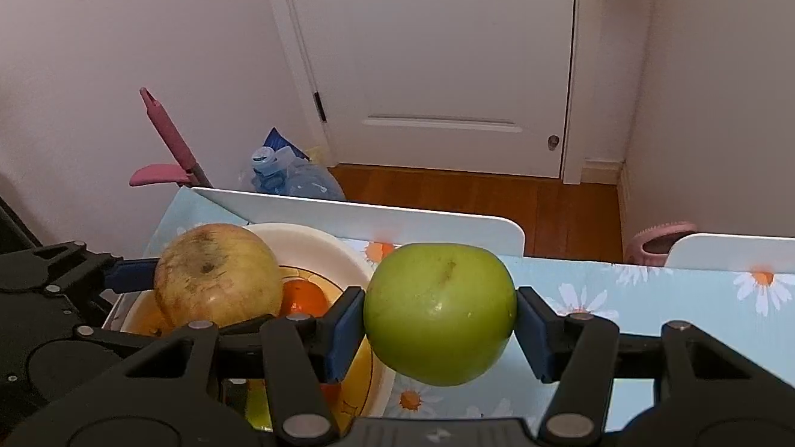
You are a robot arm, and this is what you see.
<question>If the green apple at (441, 304) tows the large red-yellow apple at (218, 274) behind it, which way is the pair heading in the image, right or left?</question>
<answer>Right</answer>
<question>In the camera image, is it false that the green apple at (441, 304) isn't on the large red-yellow apple at (218, 274)'s left?</question>
<answer>No</answer>
